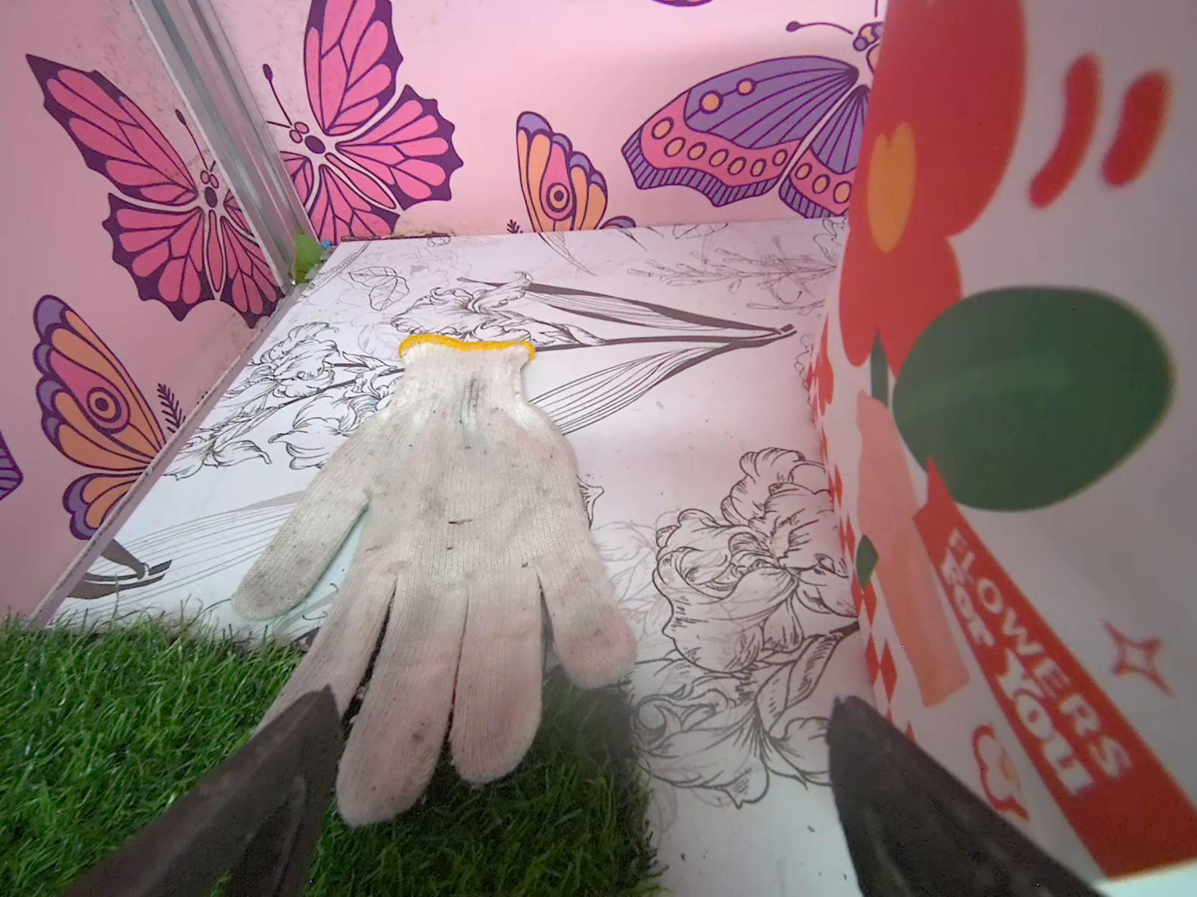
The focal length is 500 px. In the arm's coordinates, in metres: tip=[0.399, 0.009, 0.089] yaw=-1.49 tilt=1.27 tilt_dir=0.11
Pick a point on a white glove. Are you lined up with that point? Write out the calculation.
White glove: at (455, 528)
Going straight down, the gripper lands at: (595, 818)
Error right in the image ~ -0.055 m
Error up in the image ~ 0.098 m
Image right, in the arm's axes = (cos(yaw), sin(yaw)) = (cos(-1.49), sin(-1.49)) = (0.081, -0.997)
Image up, in the arm's axes = (-sin(yaw), cos(yaw)) = (0.997, 0.081)
Move = error right * image right + error up * image up = -0.055 * (0.081, -0.997) + 0.098 * (0.997, 0.081) = (0.093, 0.063) m
Goal = tip + move = (0.399, 0.009) + (0.093, 0.063) = (0.492, 0.072) m
Length of the move = sqrt(0.093**2 + 0.063**2) = 0.112 m
Lined up (within 0.02 m)? 0.112 >= 0.02, so no
